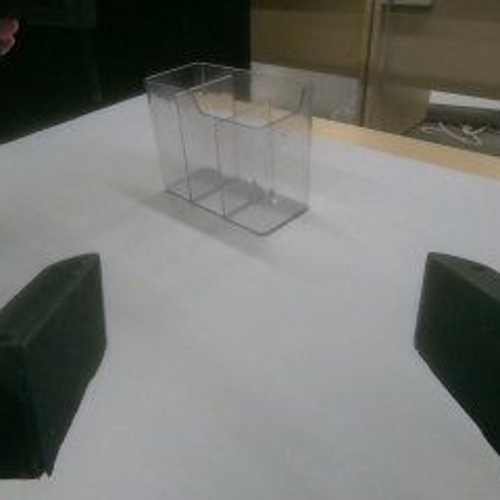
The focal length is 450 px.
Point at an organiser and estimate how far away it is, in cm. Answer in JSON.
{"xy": [232, 146], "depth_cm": 32.3}
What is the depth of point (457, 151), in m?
0.482
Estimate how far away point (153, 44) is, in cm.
113.0
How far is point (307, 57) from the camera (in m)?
1.842
